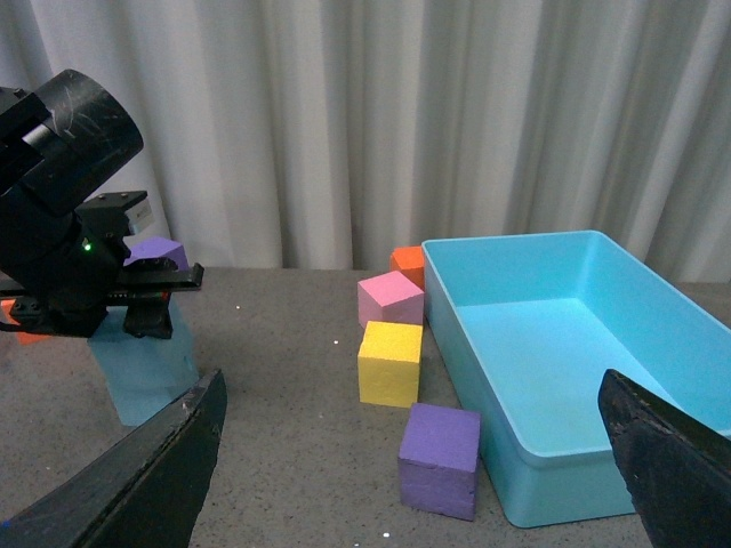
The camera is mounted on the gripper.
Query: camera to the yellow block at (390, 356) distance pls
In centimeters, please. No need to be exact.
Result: approximately 43 centimeters
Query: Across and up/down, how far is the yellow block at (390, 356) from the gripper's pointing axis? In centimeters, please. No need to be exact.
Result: right: 1 centimeter, then down: 21 centimeters
